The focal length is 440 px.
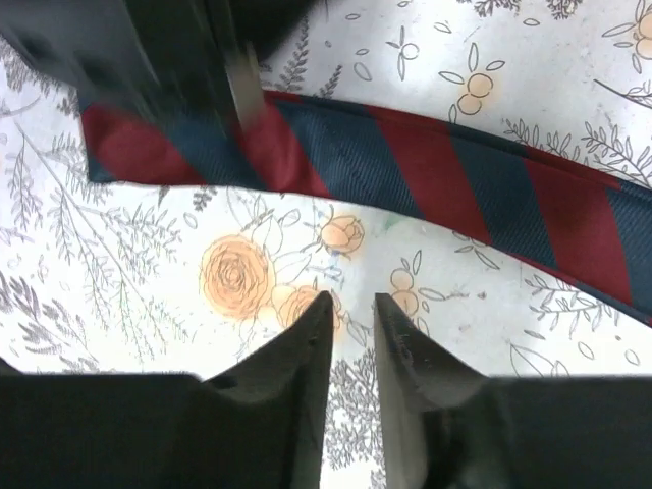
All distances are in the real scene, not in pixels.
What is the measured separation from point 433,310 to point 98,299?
0.175m

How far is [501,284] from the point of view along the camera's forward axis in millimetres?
167

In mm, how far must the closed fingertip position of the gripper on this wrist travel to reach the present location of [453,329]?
51

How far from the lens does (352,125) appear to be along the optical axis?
0.562 feet

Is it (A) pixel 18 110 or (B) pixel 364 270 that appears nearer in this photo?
(B) pixel 364 270

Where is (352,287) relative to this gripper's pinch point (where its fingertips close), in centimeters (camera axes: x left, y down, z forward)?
(-0.2, -0.1, 4.0)

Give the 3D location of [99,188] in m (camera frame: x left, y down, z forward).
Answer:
(0.117, -0.029, 0.236)

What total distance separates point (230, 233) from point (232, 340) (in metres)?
0.051

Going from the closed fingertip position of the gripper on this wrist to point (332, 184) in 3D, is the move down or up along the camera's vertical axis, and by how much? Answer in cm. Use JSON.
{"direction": "up", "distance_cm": 4.4}

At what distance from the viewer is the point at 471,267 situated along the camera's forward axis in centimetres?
17.1

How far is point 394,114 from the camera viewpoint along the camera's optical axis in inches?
6.85

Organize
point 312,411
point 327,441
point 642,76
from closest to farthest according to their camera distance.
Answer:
point 312,411
point 642,76
point 327,441

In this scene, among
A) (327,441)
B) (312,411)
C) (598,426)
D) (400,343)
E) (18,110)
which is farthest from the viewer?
(18,110)

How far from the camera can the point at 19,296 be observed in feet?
0.853

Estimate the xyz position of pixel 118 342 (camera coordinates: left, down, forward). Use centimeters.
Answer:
(10.8, 5.1, 23.6)

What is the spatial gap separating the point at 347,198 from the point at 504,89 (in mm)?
73

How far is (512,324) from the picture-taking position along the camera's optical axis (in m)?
0.166

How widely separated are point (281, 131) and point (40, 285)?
178 mm

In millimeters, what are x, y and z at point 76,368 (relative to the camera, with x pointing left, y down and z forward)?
(135, 67, 247)

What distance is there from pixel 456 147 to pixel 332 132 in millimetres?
48

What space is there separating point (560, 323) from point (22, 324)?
0.280 metres

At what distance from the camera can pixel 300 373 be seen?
0.264 ft

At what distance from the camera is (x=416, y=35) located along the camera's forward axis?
0.573ft

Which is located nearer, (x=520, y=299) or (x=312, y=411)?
(x=312, y=411)

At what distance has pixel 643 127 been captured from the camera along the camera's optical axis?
0.147 metres

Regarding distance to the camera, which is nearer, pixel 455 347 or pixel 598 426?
pixel 598 426

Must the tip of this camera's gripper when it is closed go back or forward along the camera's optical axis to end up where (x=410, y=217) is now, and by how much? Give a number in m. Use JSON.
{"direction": "forward", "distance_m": 0.028}
